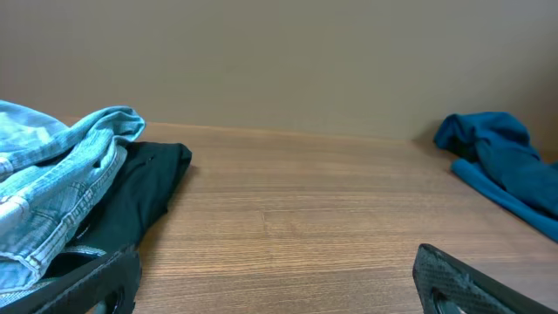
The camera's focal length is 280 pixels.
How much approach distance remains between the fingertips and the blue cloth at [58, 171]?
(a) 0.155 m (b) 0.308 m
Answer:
a
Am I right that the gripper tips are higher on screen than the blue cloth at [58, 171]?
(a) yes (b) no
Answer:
b
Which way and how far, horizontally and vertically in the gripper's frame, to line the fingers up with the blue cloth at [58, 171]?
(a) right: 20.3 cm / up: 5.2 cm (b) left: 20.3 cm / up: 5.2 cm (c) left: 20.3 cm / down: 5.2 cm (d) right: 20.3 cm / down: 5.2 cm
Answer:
c
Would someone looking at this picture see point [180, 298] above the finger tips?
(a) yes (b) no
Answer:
b
